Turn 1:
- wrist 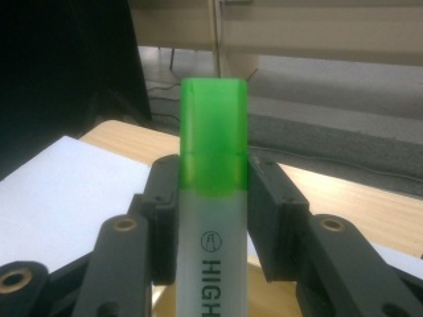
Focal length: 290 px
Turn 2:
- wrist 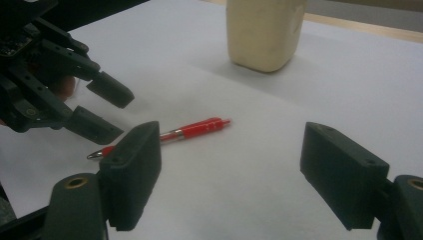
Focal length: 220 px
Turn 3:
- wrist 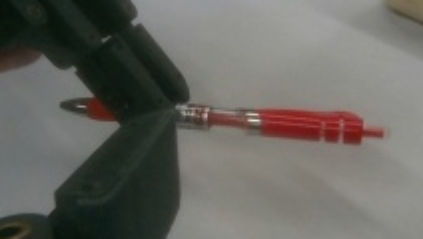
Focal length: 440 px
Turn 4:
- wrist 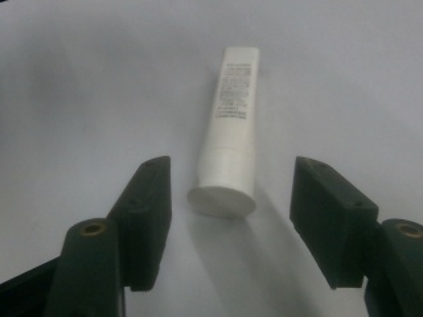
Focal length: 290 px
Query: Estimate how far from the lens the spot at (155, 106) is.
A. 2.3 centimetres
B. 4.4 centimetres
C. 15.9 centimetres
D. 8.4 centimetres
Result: C. 15.9 centimetres
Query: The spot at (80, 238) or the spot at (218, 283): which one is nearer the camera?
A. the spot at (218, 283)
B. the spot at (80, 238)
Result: B. the spot at (80, 238)
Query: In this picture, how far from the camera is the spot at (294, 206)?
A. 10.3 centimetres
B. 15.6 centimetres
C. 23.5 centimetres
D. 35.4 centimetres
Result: A. 10.3 centimetres
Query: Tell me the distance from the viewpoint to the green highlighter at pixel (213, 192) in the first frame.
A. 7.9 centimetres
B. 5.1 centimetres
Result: A. 7.9 centimetres
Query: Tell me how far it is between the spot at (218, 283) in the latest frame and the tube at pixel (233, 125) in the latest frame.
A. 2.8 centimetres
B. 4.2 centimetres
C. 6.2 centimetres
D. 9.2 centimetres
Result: C. 6.2 centimetres
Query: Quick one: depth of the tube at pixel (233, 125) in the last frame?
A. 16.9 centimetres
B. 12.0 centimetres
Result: B. 12.0 centimetres
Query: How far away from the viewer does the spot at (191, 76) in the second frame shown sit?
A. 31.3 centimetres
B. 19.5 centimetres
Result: A. 31.3 centimetres
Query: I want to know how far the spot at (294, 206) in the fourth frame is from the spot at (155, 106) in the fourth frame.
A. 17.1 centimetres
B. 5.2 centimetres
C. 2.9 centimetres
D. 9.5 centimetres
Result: D. 9.5 centimetres
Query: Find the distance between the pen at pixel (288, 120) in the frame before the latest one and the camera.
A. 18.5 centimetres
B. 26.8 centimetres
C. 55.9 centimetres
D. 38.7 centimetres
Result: A. 18.5 centimetres
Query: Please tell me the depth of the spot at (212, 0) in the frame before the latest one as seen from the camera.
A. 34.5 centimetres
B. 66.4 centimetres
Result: A. 34.5 centimetres
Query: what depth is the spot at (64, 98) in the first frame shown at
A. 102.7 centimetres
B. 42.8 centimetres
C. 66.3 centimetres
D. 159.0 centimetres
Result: A. 102.7 centimetres
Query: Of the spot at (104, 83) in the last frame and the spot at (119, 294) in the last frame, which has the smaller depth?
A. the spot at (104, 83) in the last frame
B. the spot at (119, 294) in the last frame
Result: B. the spot at (119, 294) in the last frame
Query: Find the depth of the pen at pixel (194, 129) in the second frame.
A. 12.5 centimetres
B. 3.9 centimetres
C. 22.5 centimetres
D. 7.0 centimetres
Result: C. 22.5 centimetres
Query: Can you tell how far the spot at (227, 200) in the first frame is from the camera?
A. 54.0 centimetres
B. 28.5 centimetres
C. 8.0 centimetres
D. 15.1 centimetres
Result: C. 8.0 centimetres
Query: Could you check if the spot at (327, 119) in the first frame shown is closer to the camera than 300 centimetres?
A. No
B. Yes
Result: B. Yes
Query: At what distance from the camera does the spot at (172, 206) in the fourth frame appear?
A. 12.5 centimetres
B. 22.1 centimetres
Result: A. 12.5 centimetres
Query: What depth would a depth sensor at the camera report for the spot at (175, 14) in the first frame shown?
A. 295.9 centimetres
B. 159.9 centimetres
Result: B. 159.9 centimetres
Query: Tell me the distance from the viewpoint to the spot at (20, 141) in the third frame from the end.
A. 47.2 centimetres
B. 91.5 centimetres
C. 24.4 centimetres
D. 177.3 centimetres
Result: C. 24.4 centimetres
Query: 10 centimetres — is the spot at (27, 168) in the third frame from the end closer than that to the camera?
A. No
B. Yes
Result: A. No
